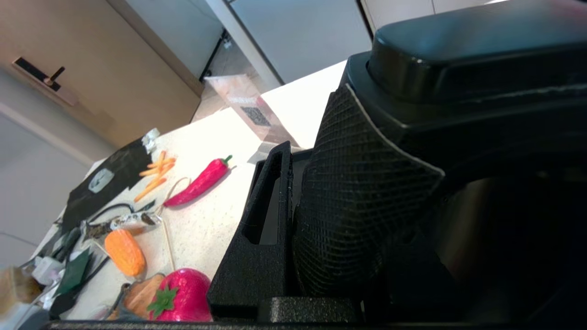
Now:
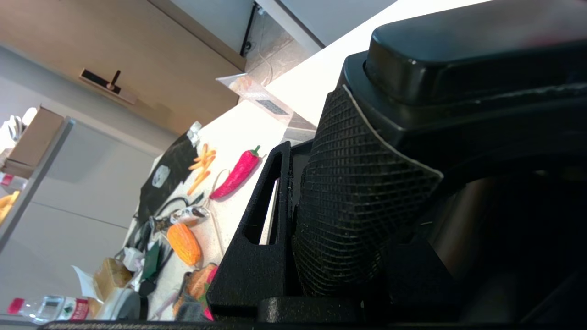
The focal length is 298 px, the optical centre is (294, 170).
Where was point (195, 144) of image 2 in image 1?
[150, 150]
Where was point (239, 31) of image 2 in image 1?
[201, 58]
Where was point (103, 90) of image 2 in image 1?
[39, 83]
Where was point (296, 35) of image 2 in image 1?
[260, 71]
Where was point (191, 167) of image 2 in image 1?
[142, 173]
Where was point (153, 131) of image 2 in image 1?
[88, 138]
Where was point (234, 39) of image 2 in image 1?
[195, 64]
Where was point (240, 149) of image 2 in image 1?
[207, 157]
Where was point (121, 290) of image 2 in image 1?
[26, 306]
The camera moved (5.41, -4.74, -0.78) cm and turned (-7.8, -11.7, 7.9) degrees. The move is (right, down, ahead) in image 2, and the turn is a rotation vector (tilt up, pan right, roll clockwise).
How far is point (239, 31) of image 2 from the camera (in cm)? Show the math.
In image 1: (201, 58)
Lens distortion: small
Without the rotation = (201, 58) rotated by (7.8, 11.7, -7.9) degrees = (244, 26)
Disparity in x = 244 - 239 = 5 px, too small to triangulate
Depth ≈ 338.7 cm
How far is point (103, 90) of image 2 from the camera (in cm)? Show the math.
In image 1: (39, 83)
Lens distortion: small
Without the rotation = (39, 83) rotated by (7.8, 11.7, -7.9) degrees = (112, 82)
Disparity in x = 112 - 103 = 9 px, too small to triangulate
Depth ≈ 203.0 cm
